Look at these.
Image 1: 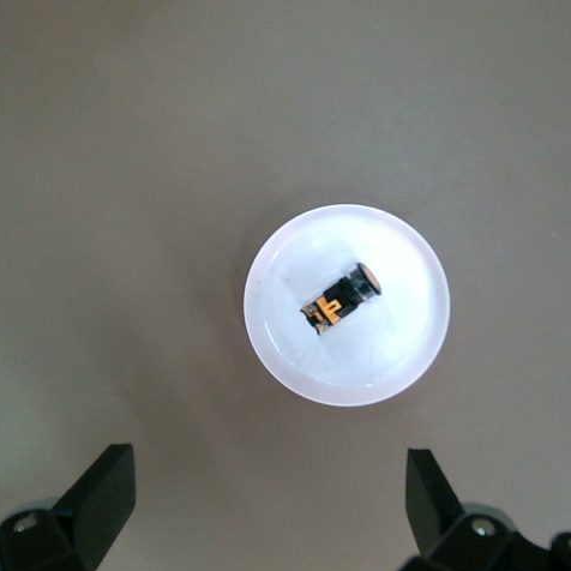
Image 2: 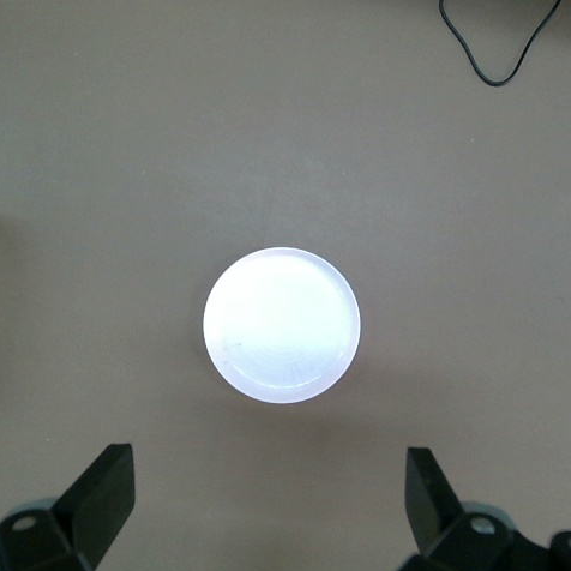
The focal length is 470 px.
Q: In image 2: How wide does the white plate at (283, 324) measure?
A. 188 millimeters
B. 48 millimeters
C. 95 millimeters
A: A
